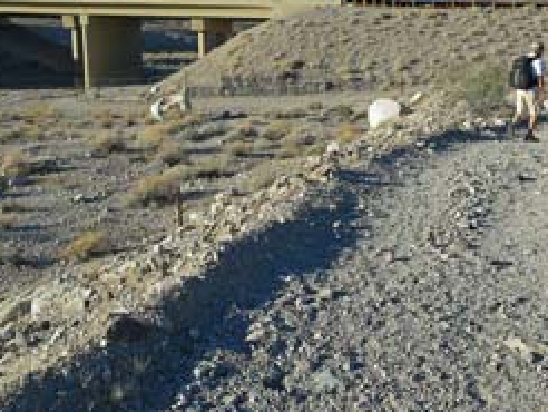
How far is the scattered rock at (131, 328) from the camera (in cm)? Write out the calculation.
Edge pixels: (106, 327), (151, 327)
Actual span ~ 31.7 cm
Apparent span = 151 - 106 = 45 px
Focal length ~ 870 px
Distance from the camera = focal length * actual span / apparent span = 870 * 31.7 / 45 = 612.9 cm
